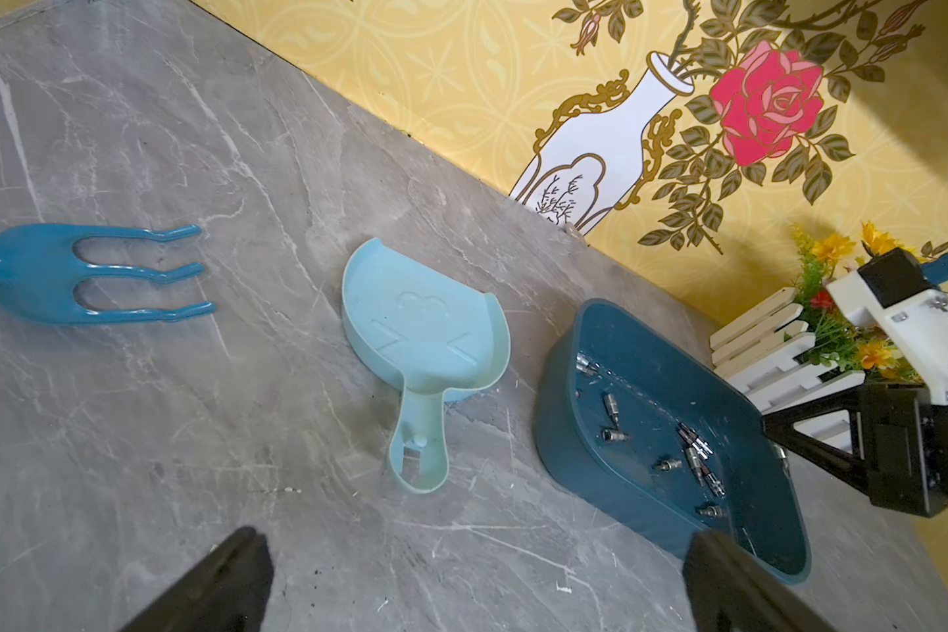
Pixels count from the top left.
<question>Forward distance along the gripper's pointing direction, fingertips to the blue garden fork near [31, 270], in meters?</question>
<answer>0.155 meters</answer>
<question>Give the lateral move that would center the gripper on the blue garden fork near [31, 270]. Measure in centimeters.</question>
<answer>23.5 centimeters to the left</answer>
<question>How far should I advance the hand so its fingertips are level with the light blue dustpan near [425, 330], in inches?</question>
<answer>10.1 inches</answer>
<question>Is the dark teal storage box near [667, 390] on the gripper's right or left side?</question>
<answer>right</answer>
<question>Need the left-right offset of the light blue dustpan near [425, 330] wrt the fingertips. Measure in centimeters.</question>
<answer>3.7 centimeters to the left</answer>
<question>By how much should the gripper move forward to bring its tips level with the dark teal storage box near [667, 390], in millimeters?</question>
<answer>304 millimeters</answer>
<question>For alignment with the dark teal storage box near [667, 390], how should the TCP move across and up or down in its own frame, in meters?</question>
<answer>0.201 meters to the right; 0.191 meters down</answer>
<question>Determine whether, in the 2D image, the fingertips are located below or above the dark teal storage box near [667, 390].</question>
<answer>below</answer>
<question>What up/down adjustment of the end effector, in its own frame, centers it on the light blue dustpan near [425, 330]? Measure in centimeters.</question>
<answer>9.6 centimeters down</answer>
